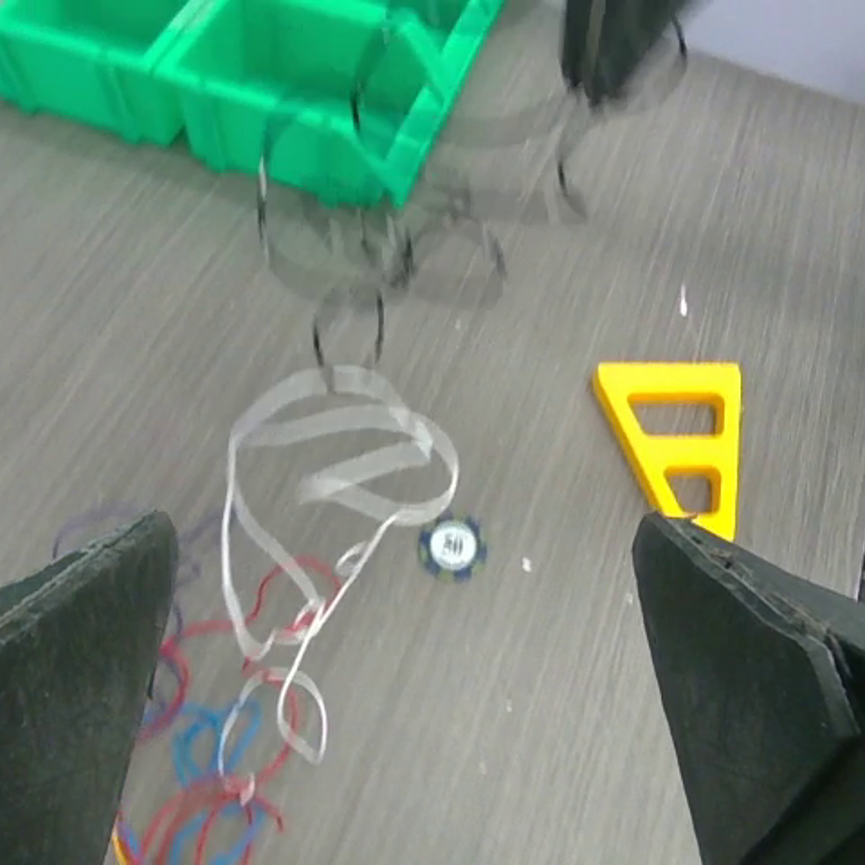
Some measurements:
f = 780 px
Is the poker chip to the right of the yellow triangle or to the left of it, in the image?
=> left
Compared with 4in, is the poker chip wider? Reply YES or NO.
=> NO
Which direction in the image, down or up, should the yellow triangle be moved toward the poker chip?
=> down
